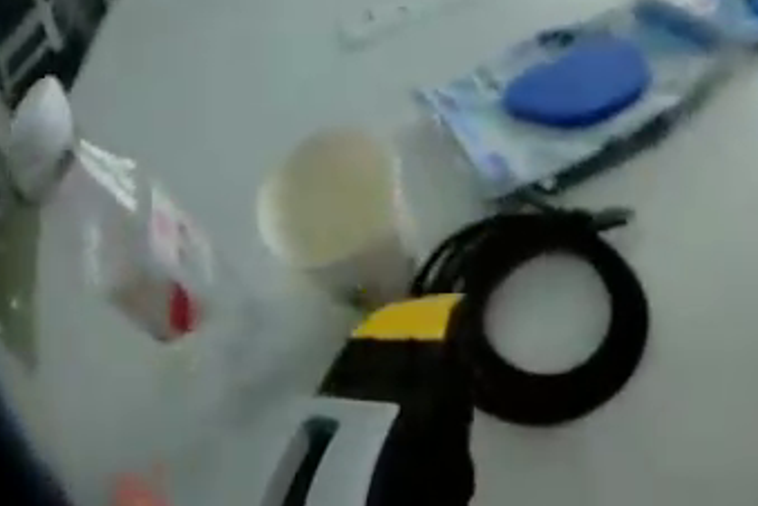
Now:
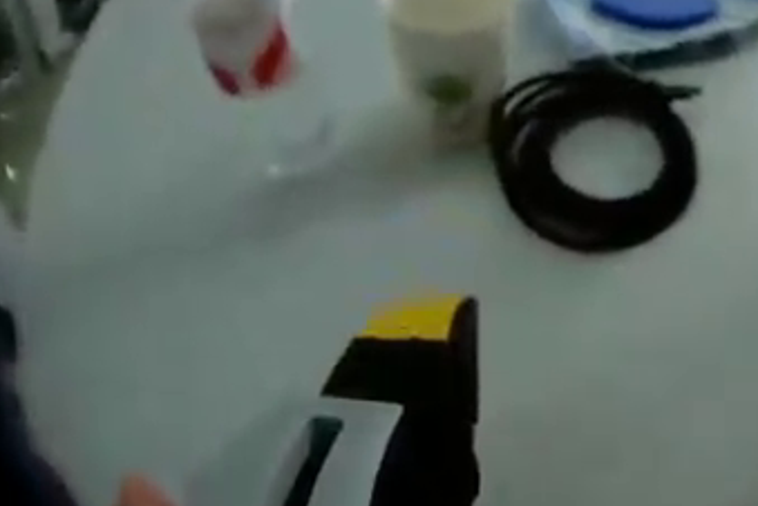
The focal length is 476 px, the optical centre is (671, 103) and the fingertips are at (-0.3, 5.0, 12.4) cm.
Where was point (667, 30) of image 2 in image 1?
[592, 125]
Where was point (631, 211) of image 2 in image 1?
[583, 378]
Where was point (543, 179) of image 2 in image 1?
[484, 356]
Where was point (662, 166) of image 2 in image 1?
[609, 315]
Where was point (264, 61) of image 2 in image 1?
[177, 314]
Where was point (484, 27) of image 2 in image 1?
[371, 234]
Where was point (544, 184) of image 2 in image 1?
[486, 362]
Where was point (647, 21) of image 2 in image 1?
[569, 118]
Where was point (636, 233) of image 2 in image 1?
[593, 400]
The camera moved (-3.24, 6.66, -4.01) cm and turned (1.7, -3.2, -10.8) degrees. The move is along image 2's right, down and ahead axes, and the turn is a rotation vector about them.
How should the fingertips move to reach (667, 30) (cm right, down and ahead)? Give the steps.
In image 1: (592, 125)
Lens distortion: small
Corrected for the turn = (592, 125) rotated by (-1.7, 3.2, 10.8) degrees = (615, 126)
Disparity in y = 126 − 30 = 96 px
Pixels from centre = 126 − 103 = 23 px
Depth = (focal length × move down − pixels from centre × move ahead) ÷ disparity = (476 × 6.66 − 23 × (-4.01)) ÷ 96 = (3170.16 − (-92.23)) ÷ 96 = 3262.39 ÷ 96 = 34.0 cm
Right of the camera = (x − centre x) × depth ÷ focal length = (667 − 671) × 34.0 ÷ 476 = -0.3 cm
Down from the camera = (y − centre y) × depth ÷ focal length = (30 − 103) × 34.0 ÷ 476 = -5.2 cm
Offset = (right, down, depth) − fingertips = (-0.3, -5.2, 34.0) − (-0.3, 5.0, 12.4) = (0.0, -10.2, 21.6) cm
Between the fingers? no
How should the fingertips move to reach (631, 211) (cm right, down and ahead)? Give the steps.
In image 1: (583, 378)
Lens distortion: too large to triangulate
Depth ≈ 21.7 cm
Right of the camera = (x − centre x) × depth ÷ focal length = (631 − 671) × 21.7 ÷ 476 = -1.8 cm
Down from the camera = (y − centre y) × depth ÷ focal length = (211 − 103) × 21.7 ÷ 476 = 4.9 cm
Offset = (right, down, depth) − fingertips = (-1.8, 4.9, 21.7) − (-0.3, 5.0, 12.4) = (-1.5, -0.1, 9.3) cm
Between the fingers? no
